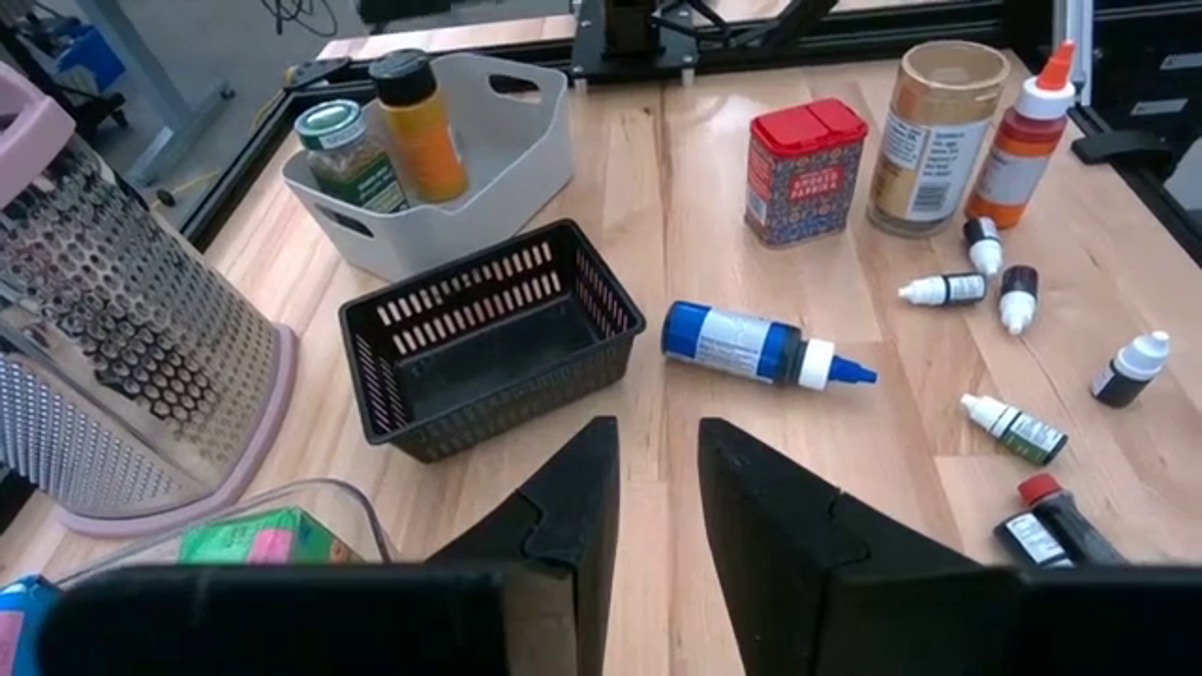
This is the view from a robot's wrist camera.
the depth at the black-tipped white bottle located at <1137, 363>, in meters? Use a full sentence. The distance from the camera to the black-tipped white bottle located at <1137, 363> is 0.302 m.
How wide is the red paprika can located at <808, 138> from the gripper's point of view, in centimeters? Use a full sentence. The width of the red paprika can located at <808, 138> is 7.2 cm.
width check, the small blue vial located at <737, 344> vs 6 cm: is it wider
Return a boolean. False
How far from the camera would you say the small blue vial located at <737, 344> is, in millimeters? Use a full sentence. The estimated depth of the small blue vial located at <737, 344> from the camera is 343 mm.
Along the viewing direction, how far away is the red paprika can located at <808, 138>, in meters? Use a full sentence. The estimated depth of the red paprika can located at <808, 138> from the camera is 0.377 m.
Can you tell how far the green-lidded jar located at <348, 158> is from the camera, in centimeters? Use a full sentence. Along the camera's viewing axis, the green-lidded jar located at <348, 158> is 41.5 cm out.
